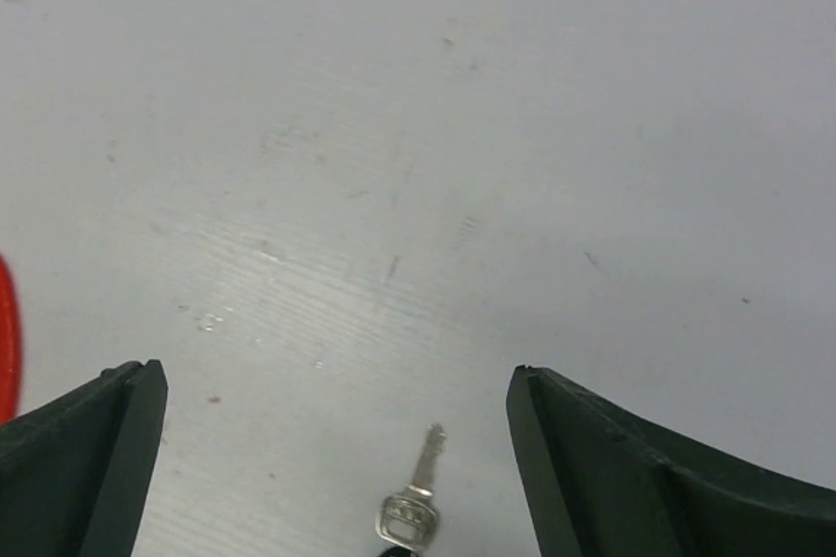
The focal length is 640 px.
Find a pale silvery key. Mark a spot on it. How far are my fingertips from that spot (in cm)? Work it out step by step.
Where the fingertips would meet: pixel (334, 379), depth ~ 14.9 cm
Pale silvery key: pixel (405, 515), depth ~ 26.9 cm
Forward = object depth - fingertip depth = 26.9 - 14.9 = 12.0 cm
Right of the fingertips ~ 2.8 cm
Down from the fingertips ~ 7.2 cm
Distance = sqrt(forward**2 + right**2 + down**2) = sqrt(12.0**2 + 2.8**2 + 7.2**2) = 14.3 cm
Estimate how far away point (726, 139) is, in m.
0.272
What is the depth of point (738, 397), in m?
0.256
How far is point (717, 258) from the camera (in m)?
0.265
